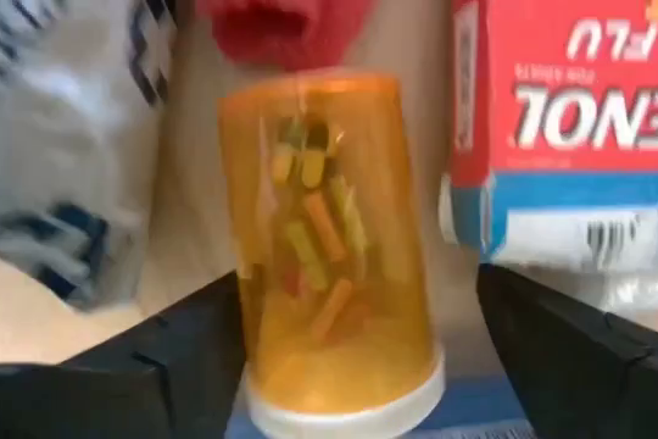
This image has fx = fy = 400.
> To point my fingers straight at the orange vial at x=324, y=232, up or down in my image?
From the wrist cam's viewpoint, getting the tool on the orange vial at x=324, y=232 means going up.
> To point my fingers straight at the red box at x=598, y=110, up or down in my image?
From the wrist cam's viewpoint, getting the tool on the red box at x=598, y=110 means going up.
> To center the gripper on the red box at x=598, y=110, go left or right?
Aligning the TCP with the red box at x=598, y=110 requires a shift to the right.
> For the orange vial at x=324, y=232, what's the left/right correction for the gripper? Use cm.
The lateral shift required before the jaws line up with the orange vial at x=324, y=232 is 1.4 centimetres to the left.
